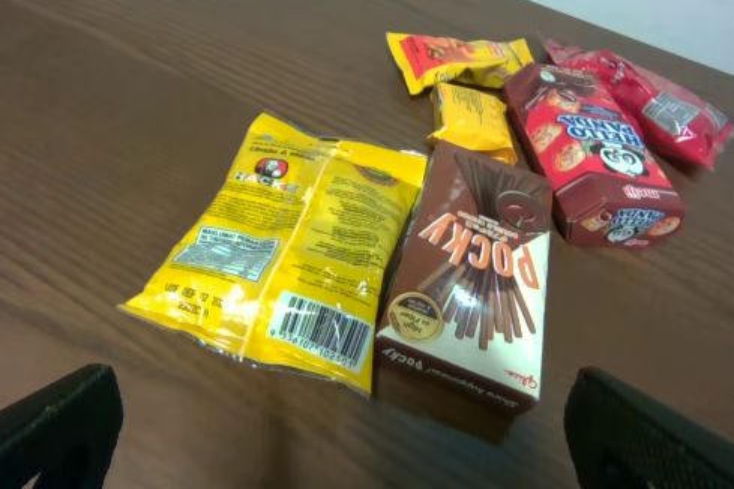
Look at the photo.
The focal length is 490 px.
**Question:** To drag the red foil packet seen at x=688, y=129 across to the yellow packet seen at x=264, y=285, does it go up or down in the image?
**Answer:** Down.

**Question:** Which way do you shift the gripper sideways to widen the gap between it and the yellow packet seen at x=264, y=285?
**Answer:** Right.

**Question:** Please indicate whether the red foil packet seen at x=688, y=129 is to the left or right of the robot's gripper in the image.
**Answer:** Right.

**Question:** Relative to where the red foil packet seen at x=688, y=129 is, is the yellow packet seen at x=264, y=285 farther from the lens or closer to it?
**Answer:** Closer.

